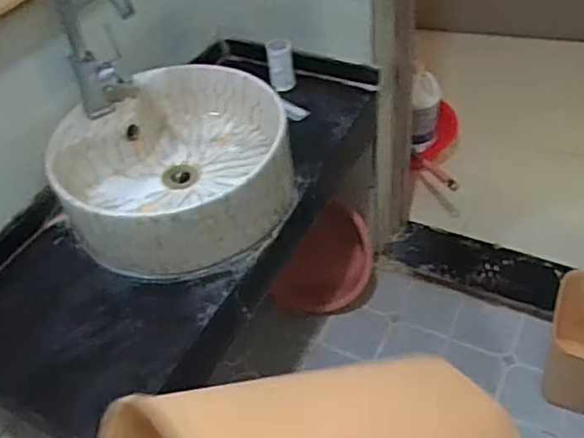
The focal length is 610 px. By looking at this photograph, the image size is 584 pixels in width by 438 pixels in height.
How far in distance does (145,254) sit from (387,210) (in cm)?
92.5

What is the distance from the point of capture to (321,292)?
1.621 m

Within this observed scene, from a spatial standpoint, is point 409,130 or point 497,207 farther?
point 497,207

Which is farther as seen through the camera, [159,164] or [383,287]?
[383,287]

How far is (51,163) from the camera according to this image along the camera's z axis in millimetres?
1027

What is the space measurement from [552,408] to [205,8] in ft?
4.081

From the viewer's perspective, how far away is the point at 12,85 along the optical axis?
101.2 centimetres

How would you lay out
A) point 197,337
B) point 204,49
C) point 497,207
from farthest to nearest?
1. point 497,207
2. point 204,49
3. point 197,337

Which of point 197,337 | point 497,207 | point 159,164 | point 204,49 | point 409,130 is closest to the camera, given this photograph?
point 197,337

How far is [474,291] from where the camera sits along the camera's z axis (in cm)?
167.5

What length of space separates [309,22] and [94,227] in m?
0.657

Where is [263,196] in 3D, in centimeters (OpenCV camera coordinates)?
(-4.6, -3.6, 99.5)

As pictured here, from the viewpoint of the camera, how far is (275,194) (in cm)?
102.2

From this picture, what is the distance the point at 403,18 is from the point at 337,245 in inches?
22.74

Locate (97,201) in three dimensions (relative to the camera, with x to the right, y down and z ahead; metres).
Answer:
(-0.336, -0.031, 1.065)

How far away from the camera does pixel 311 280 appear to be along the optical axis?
63.82 inches

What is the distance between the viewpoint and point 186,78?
3.958 feet

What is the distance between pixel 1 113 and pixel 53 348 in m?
0.397

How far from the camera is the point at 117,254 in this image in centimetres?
100.6

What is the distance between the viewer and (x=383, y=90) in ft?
4.741

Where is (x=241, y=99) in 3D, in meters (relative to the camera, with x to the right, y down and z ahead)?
(-0.098, -0.228, 1.178)

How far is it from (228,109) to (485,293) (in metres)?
0.907

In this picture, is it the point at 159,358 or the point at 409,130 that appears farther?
the point at 409,130
